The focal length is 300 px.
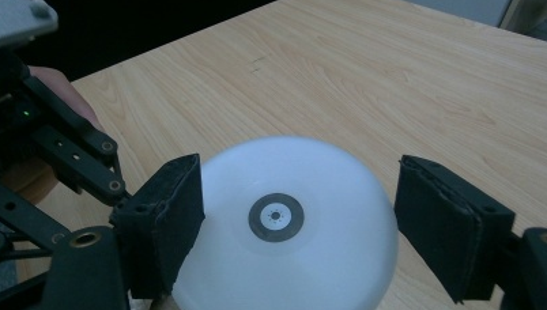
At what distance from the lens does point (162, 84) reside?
1.277 feet

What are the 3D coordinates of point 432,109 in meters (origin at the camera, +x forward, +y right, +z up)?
(0.305, 0.165, 0.047)

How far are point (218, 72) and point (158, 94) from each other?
0.270ft

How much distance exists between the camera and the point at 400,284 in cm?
19.5

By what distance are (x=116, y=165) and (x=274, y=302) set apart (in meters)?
0.116

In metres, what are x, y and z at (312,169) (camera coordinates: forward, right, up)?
(0.114, 0.015, -0.005)

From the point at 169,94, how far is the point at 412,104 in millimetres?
287

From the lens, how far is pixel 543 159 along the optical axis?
25.0 cm

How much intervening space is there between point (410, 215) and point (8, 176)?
0.182 meters

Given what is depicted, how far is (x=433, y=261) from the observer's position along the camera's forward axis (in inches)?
3.04

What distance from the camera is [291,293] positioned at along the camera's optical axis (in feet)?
0.288

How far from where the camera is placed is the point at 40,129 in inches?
5.52

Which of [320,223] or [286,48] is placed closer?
[320,223]

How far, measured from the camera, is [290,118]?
12.52 inches

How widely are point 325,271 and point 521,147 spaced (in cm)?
26.9

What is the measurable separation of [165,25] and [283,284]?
0.709 metres

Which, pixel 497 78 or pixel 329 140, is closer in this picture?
pixel 329 140

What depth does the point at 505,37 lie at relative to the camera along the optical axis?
0.383m

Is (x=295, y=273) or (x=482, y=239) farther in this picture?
(x=295, y=273)

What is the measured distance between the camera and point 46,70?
0.537 ft

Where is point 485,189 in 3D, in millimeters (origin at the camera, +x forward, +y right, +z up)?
(236, 170, -28)

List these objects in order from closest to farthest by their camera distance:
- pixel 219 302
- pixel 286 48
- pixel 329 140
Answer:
1. pixel 219 302
2. pixel 329 140
3. pixel 286 48

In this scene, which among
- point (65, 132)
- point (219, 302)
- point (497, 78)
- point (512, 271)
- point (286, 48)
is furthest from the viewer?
point (286, 48)
